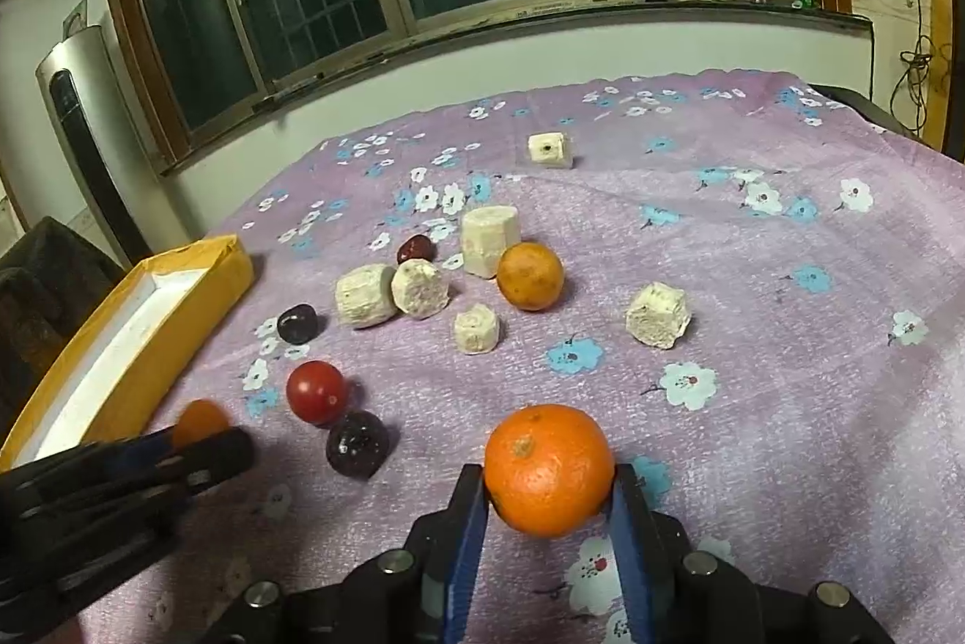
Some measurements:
- I'm curious how wide the banana chunk near (657,316) is. Answer in meters.
- 0.024 m
- nearer the camera? the orange near (547,458) or the dark round fruit near (360,442)
- the orange
- For a 0.01 m opening, is the orange near (547,458) narrow enough?
- no
